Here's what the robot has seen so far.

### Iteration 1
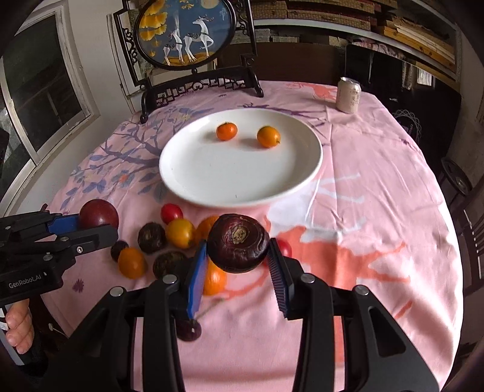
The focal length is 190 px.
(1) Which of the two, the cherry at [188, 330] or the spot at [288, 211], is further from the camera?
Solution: Of the pair the cherry at [188, 330] and the spot at [288, 211], the one farther out is the spot at [288, 211].

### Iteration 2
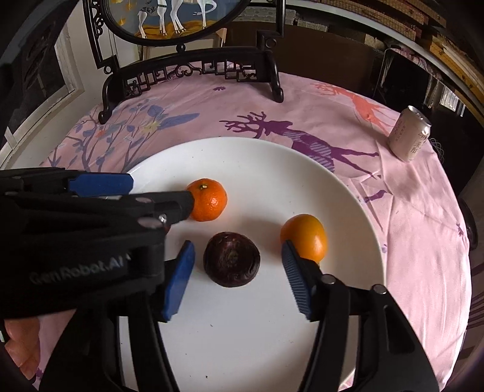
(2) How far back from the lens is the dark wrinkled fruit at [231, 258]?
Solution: The camera sees the dark wrinkled fruit at [231, 258] at a depth of 125mm.
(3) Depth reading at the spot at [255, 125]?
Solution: In this image, the depth of the spot at [255, 125] is roughly 254mm.
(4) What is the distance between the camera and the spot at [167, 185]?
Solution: The spot at [167, 185] appears at a camera distance of 178mm.

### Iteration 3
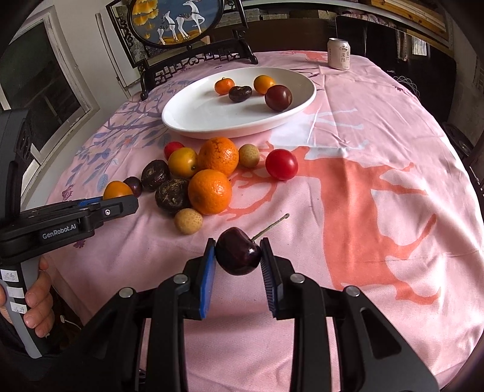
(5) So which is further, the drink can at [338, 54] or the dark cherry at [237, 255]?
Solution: Comparing how far the drink can at [338, 54] and the dark cherry at [237, 255] are from the camera, the farther is the drink can.
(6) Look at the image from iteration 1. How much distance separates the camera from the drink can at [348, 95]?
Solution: The drink can at [348, 95] is at a depth of 356mm.
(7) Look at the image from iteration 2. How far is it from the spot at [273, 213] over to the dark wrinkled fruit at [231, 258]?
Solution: The distance of the spot at [273, 213] from the dark wrinkled fruit at [231, 258] is about 62mm.
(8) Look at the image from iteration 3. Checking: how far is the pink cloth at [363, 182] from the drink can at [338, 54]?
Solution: The distance of the pink cloth at [363, 182] from the drink can at [338, 54] is about 416mm.
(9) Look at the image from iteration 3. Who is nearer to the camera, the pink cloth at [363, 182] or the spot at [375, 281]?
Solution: In the comparison between the pink cloth at [363, 182] and the spot at [375, 281], the closer to the camera is the spot at [375, 281].
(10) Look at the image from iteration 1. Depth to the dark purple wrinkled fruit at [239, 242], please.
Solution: From where the picture was taken, the dark purple wrinkled fruit at [239, 242] is about 111mm away.
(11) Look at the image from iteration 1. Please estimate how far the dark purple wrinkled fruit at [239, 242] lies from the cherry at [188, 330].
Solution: A string stretched from the dark purple wrinkled fruit at [239, 242] to the cherry at [188, 330] would measure 103mm.
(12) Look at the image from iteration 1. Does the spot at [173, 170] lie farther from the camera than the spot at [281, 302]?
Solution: Yes
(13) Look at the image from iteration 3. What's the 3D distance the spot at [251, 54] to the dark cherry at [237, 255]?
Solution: The vector from the spot at [251, 54] to the dark cherry at [237, 255] has a length of 597mm.
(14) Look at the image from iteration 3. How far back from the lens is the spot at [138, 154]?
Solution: From where the picture was taken, the spot at [138, 154] is about 272mm away.
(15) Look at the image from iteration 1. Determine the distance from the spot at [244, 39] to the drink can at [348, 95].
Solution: The real-world distance between the spot at [244, 39] and the drink can at [348, 95] is approximately 1021mm.
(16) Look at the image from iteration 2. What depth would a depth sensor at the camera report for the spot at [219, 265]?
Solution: Seen from the camera, the spot at [219, 265] lies at a depth of 124mm.
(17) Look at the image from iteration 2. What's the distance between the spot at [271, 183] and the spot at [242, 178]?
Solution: The real-world distance between the spot at [271, 183] and the spot at [242, 178] is approximately 28mm.
